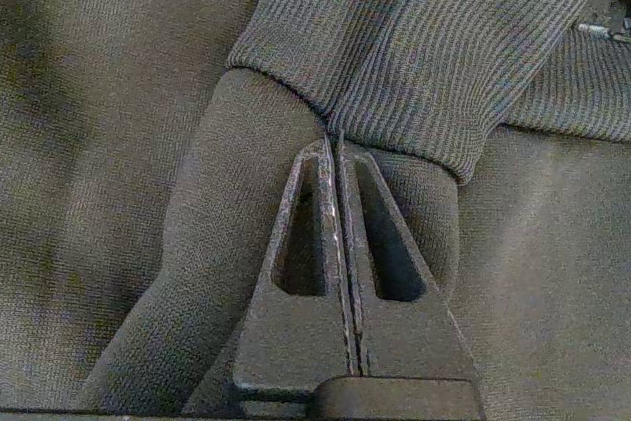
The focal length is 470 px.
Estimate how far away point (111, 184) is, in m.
0.13
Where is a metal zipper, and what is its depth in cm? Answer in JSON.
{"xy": [618, 34], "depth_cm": 15.9}
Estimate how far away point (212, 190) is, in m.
0.12
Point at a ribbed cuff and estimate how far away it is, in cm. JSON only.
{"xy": [404, 34], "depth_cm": 12.1}
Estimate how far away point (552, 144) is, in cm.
15.0
